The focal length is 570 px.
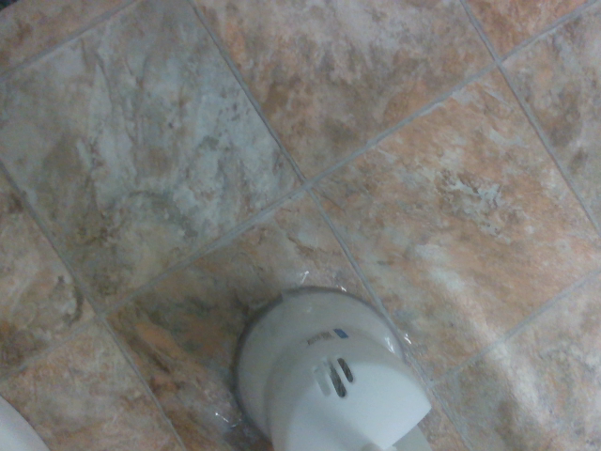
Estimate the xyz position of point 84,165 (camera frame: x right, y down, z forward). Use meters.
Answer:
(-0.171, -0.041, 0.449)

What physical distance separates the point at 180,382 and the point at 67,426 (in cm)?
9.2

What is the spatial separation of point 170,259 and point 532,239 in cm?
31.1

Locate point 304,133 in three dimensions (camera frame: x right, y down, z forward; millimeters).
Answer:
(2, -70, 473)

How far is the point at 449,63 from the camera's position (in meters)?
0.487

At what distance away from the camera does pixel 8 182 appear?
442 millimetres

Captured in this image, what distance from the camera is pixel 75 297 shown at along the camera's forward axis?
17.76 inches

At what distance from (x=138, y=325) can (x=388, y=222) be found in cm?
22.2

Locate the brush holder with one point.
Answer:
(329,385)

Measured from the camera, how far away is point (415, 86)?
484 mm

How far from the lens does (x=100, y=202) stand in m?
0.452

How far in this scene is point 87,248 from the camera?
45.1 cm

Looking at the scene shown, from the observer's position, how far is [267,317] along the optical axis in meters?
0.456

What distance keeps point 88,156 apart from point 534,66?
38.1 centimetres

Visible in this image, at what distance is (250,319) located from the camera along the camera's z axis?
1.545ft
